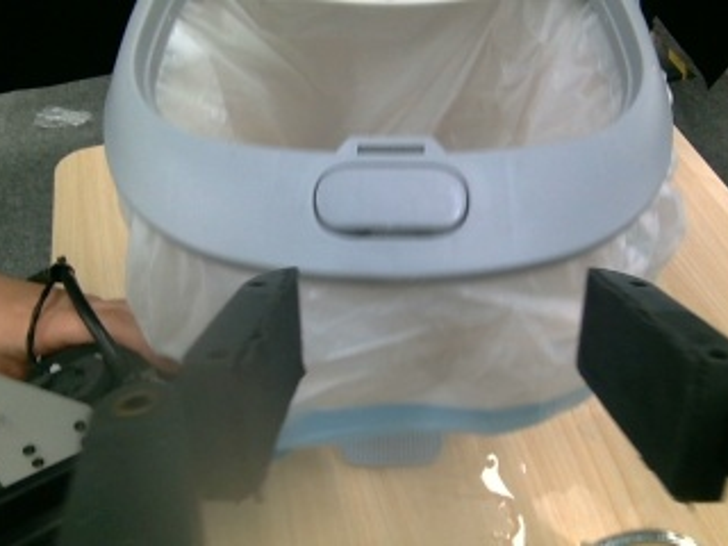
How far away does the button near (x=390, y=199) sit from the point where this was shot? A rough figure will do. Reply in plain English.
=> Close to 0.13 m.
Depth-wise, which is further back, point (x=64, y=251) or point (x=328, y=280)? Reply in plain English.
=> Point (x=64, y=251) is further away.
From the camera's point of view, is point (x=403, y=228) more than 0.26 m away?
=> No.
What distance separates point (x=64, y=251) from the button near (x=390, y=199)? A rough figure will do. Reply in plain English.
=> That's roughly 0.40 m.
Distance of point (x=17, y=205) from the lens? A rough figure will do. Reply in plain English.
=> About 1.32 m.
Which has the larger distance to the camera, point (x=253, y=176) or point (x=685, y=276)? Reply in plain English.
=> I think point (x=685, y=276).
